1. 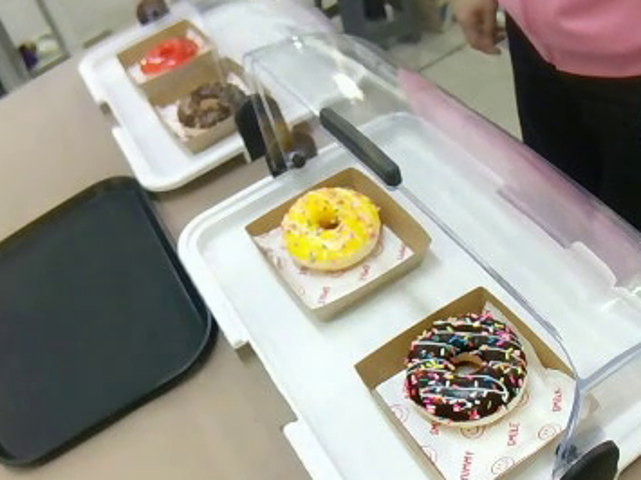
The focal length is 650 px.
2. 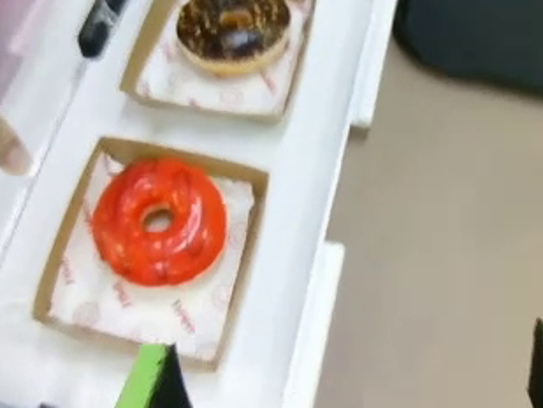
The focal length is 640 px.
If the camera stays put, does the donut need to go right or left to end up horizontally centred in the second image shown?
right
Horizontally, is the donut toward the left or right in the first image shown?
right
